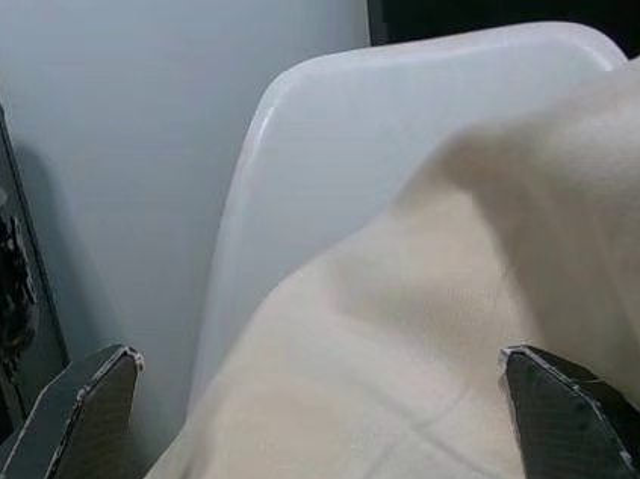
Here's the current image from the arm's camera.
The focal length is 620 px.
Q1. which of the spot at pixel [457, 263] and the spot at pixel [595, 283] does the camera see from farther away
A1. The spot at pixel [457, 263] is the more distant one.

Q2. Between the spot at pixel [466, 212] and the spot at pixel [580, 425], which is further from where the shot was taken?
A2. Probably the spot at pixel [466, 212].

Q3. depth from camera for the spot at pixel [612, 157]
A3. Looks like 8.4 cm.

Q4. What is the Euclidean distance between the spot at pixel [466, 212] and the spot at pixel [457, 263]?
A4. Straight line: 1.2 cm.

Q5. Would you say the spot at pixel [394, 408] lies more than 7.1 cm from where the camera is?
A5. Yes.

Q6. Depth of the spot at pixel [211, 476] from the viewer?
A6. It's about 11.1 cm away.

Q7. Between the spot at pixel [612, 157] and the spot at pixel [211, 476], how far is it?
A7. 8.5 cm or so.

